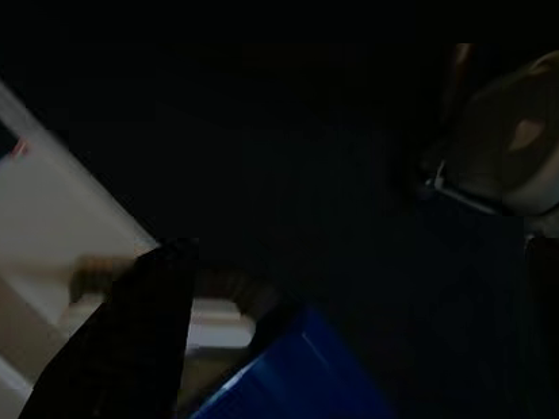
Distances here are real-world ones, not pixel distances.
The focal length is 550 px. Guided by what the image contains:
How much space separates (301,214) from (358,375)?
0.733ft

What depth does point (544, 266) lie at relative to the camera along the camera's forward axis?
0.317 feet

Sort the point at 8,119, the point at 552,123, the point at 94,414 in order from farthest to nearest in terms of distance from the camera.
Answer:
1. the point at 8,119
2. the point at 552,123
3. the point at 94,414

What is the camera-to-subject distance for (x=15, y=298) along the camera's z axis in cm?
64.5

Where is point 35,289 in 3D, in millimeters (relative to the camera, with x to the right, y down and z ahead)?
(-270, 89, 645)

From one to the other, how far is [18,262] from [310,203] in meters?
0.327

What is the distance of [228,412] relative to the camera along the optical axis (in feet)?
2.301

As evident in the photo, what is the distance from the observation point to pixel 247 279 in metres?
0.652

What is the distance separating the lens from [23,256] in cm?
63.3

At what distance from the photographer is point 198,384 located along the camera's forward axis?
0.666 m

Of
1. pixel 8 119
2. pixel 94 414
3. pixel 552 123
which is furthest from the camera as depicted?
pixel 8 119

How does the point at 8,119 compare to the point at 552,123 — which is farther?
the point at 8,119

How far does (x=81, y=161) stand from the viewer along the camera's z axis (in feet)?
2.040

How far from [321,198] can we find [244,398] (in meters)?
0.271

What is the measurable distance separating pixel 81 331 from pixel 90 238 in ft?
1.910

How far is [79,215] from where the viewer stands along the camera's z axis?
0.622m

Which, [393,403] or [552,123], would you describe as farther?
[393,403]

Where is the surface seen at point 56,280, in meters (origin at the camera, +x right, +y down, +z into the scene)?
(-0.248, 0.079, 0.645)

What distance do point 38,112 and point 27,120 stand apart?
0.54 inches

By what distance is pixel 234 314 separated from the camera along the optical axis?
0.623 m

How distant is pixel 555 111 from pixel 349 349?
0.492 metres

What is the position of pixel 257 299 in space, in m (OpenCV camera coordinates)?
(-0.025, 0.105, 0.663)
